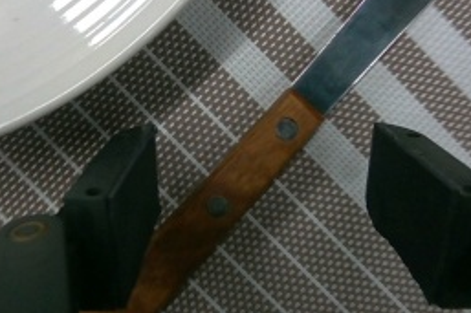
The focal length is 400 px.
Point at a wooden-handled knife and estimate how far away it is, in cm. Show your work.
Position in the image: (187, 238)
Opposite edges: (275, 104), (310, 134)
Apparent span = √((310 − 275)² + (134 − 104)²) = 46 px
Physical span ≈ 1.2 cm
Distance = focal length × physical span / apparent span = 400 × 1.2 / 46 = 10.4 cm
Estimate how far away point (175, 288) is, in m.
0.11
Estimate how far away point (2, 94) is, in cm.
8.2
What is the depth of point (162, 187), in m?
0.12
